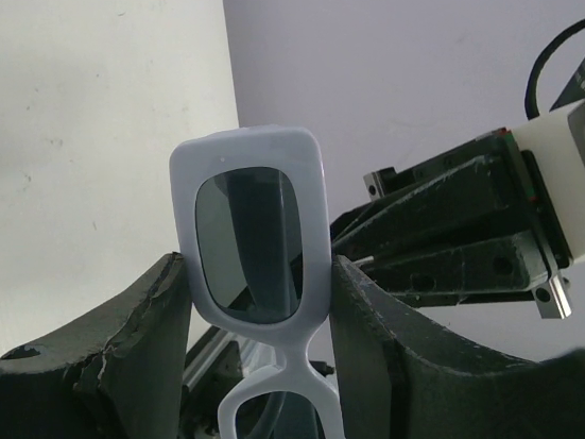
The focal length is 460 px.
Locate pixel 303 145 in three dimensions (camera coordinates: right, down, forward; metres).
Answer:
(0.004, -0.021, 0.132)

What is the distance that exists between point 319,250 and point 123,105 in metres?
0.33

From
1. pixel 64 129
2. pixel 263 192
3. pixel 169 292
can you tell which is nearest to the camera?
pixel 169 292

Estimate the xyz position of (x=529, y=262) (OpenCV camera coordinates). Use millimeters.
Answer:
(91, 16, 179)

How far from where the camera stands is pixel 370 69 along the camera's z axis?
26.00 inches

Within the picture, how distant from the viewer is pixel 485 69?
24.95 inches

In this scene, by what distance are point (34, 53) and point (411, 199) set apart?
0.881 ft

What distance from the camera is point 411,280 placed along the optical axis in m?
0.20

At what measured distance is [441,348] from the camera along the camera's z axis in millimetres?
76

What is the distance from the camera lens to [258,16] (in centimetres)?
66.0

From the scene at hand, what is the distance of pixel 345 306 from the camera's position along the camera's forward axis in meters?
0.11

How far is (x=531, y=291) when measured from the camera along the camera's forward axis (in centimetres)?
19.8

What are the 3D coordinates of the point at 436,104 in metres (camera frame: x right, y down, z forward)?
(0.208, -0.162, 0.658)

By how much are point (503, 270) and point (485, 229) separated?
0.059ft

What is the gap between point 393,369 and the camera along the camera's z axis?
0.234 feet

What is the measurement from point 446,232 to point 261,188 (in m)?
0.10

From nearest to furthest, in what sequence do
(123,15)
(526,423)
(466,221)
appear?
(526,423)
(466,221)
(123,15)

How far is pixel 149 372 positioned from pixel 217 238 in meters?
0.06

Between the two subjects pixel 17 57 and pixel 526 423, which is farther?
pixel 17 57

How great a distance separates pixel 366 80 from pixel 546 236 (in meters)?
0.52

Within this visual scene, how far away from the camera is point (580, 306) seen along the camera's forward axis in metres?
0.66

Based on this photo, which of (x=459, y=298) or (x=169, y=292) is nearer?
(x=169, y=292)

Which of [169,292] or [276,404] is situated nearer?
[169,292]
